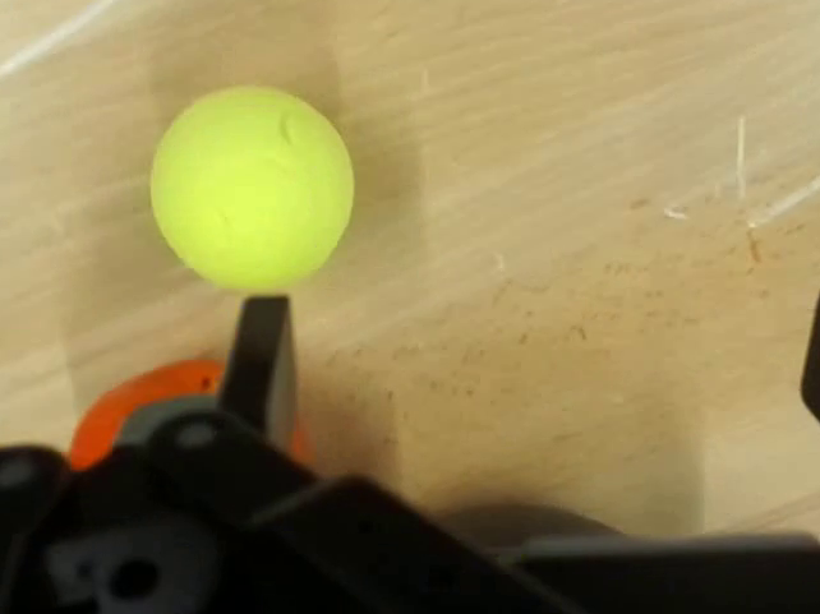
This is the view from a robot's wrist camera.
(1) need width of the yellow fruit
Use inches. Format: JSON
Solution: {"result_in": 2.2}
